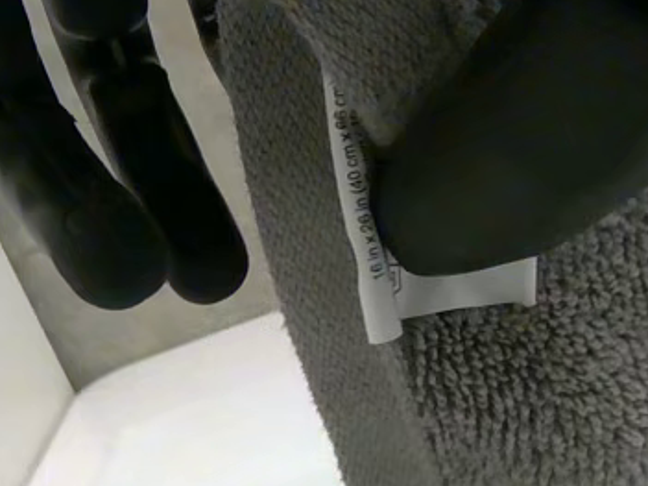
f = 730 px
* **the spot at pixel [292, 464] camera range:** 17 inches
* **nearer the camera, the spot at pixel [23, 464] or the spot at pixel [257, 485]:** the spot at pixel [257, 485]
* **the spot at pixel [263, 435] distance from viewpoint:** 18 inches
* **measured depth of the spot at pixel [185, 470]:** 18 inches
* **the spot at pixel [248, 444] camera range:** 18 inches
* **the spot at pixel [257, 485] → the spot at pixel [23, 405] length:** 10 inches
* **sensor-to-spot at pixel [23, 405] distance:** 22 inches
